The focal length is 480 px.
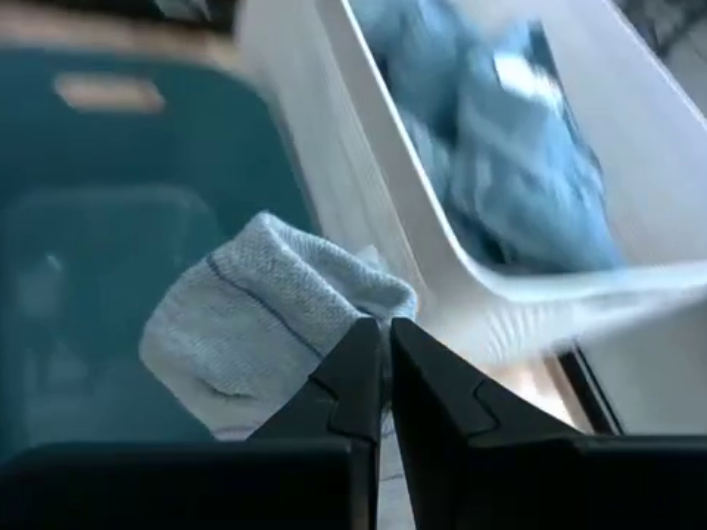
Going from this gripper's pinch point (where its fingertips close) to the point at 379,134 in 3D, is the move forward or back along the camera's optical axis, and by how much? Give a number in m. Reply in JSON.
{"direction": "forward", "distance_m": 0.106}

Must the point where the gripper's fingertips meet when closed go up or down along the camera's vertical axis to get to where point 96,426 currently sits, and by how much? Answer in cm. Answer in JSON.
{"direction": "down", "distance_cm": 7.9}

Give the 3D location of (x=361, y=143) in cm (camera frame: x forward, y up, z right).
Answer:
(23.3, 5.9, 0.4)

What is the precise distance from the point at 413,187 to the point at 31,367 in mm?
255

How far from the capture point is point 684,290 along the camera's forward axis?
0.803 ft

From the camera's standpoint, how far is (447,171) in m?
0.29

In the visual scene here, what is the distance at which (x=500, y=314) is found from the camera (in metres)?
0.20

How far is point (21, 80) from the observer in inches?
10.79

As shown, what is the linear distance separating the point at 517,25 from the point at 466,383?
0.33 metres

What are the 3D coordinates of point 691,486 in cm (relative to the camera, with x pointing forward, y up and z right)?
(3.7, -1.7, 2.6)

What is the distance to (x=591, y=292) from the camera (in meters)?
0.20

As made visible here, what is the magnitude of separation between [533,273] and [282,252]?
9.15 inches

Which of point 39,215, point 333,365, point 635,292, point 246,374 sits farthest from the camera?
point 39,215

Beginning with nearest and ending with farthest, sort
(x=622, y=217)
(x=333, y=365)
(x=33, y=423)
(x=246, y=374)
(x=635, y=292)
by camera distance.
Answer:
(x=333, y=365) < (x=246, y=374) < (x=635, y=292) < (x=33, y=423) < (x=622, y=217)

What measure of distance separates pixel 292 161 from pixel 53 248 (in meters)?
0.18

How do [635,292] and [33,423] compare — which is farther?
[33,423]

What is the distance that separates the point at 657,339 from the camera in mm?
2063

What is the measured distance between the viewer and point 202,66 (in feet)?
1.02

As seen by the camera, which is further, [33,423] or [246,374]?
[33,423]

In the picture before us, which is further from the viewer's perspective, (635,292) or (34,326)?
(34,326)

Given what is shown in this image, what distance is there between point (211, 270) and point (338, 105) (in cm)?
15.4

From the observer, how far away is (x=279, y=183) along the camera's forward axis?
314 millimetres

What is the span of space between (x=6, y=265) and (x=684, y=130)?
0.49 metres

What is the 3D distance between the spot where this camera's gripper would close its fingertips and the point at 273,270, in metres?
0.04

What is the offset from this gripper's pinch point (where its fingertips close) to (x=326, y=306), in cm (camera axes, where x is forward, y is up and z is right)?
(0.5, 0.8, -1.6)

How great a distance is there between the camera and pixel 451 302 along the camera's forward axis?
190 millimetres

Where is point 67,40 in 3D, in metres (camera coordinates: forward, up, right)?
(0.425, 0.202, -0.258)
